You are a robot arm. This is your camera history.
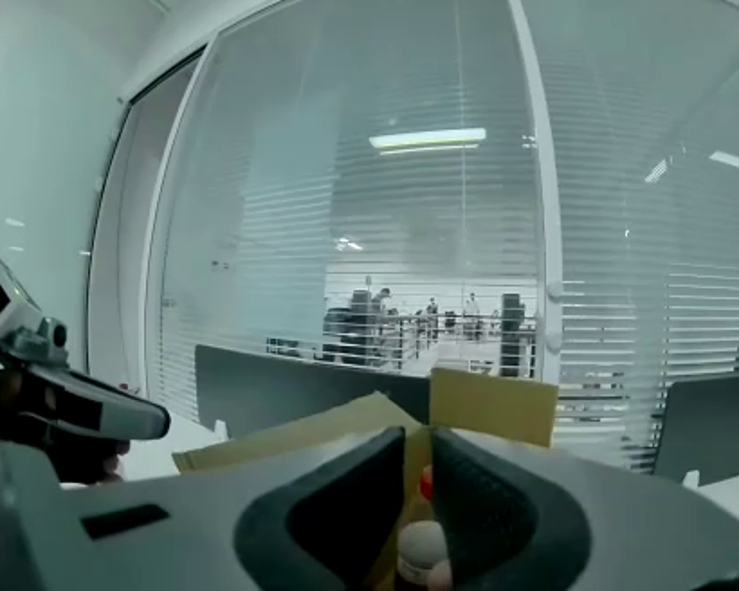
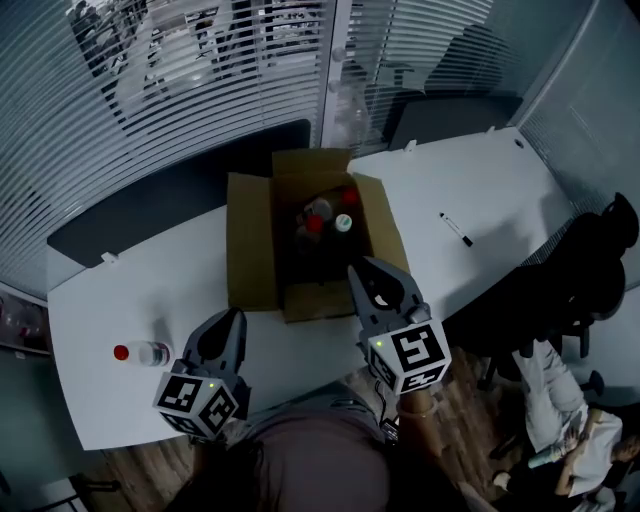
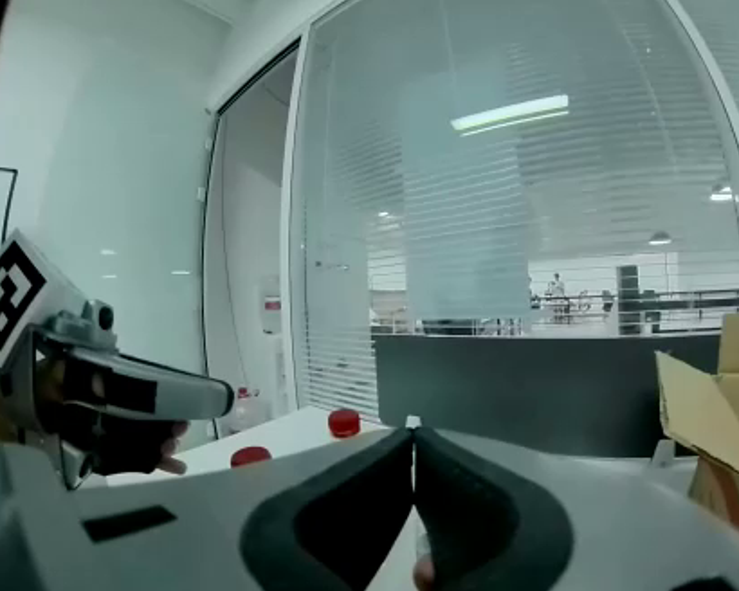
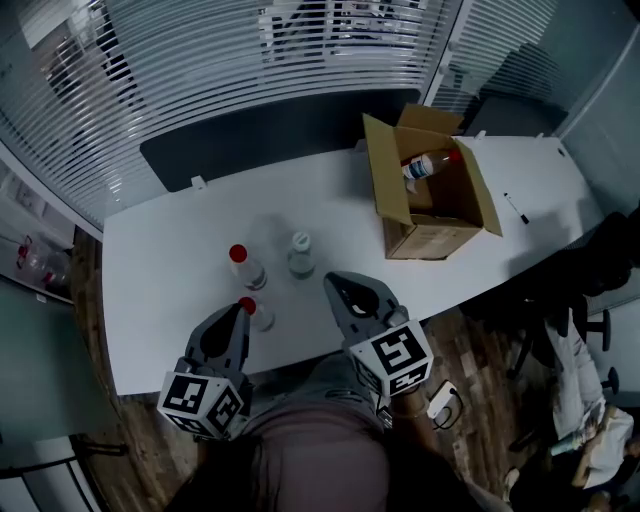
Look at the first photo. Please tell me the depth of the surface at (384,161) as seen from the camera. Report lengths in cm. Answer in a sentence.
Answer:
From the look of it, the surface at (384,161) is 60.6cm from the camera.
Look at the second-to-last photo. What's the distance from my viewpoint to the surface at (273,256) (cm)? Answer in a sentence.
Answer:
The distance from the camera to the surface at (273,256) is 223.2cm.
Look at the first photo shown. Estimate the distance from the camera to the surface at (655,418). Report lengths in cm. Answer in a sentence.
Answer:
The distance from the camera to the surface at (655,418) is 32.7cm.
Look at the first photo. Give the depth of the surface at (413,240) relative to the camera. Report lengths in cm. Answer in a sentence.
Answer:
The surface at (413,240) has a depth from the camera of 57.4cm.
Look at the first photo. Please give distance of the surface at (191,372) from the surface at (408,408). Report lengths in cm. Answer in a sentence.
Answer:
The 3D distance between the surface at (191,372) and the surface at (408,408) comes to 74.9cm.
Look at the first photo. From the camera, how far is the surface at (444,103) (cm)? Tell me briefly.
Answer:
From the lens, the surface at (444,103) is about 55.3cm away.
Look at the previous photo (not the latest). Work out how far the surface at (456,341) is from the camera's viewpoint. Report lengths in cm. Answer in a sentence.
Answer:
The range from the camera to the surface at (456,341) is 55.4cm.
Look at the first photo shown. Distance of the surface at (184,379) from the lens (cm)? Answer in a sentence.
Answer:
The z-distance from the camera to the surface at (184,379) is 84.5cm.
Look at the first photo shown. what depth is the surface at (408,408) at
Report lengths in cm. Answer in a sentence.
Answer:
Looking through the camera, the surface at (408,408) is about 49.2cm away.
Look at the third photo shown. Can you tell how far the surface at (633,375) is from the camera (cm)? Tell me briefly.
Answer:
The depth of the surface at (633,375) is 33.9cm.
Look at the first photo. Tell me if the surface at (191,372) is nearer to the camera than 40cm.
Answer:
no
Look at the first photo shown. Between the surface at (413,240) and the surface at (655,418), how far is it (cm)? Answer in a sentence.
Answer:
The Euclidean distance from the surface at (655,418) to the surface at (413,240) measures 63.1cm.
